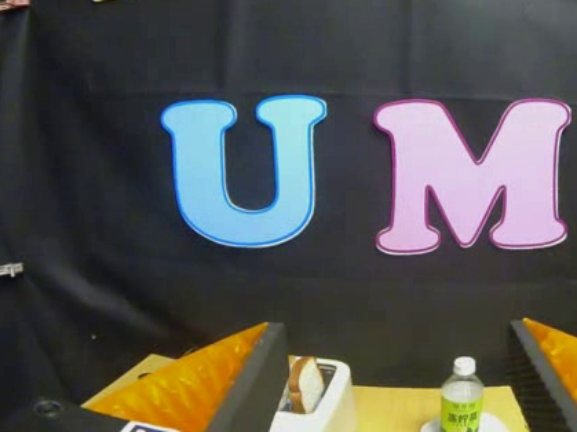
Please report the distance between the lens and the surface at (x=248, y=189). [millimeters] 890 mm
From the camera, how far is the surface at (x=186, y=4), in millimeters? 833 mm
Please estimate how far the surface at (x=248, y=189) lies from the surface at (x=182, y=143). [millimeters] 180 mm
Which one is deeper in the image, the surface at (x=186, y=251) or the surface at (x=320, y=4)? the surface at (x=186, y=251)
Along the viewing direction, how far away is the surface at (x=172, y=216), in millimeters? 964 mm
From the camera's point of view, is the surface at (x=182, y=143) more than 1300 mm away? Answer yes or no. no
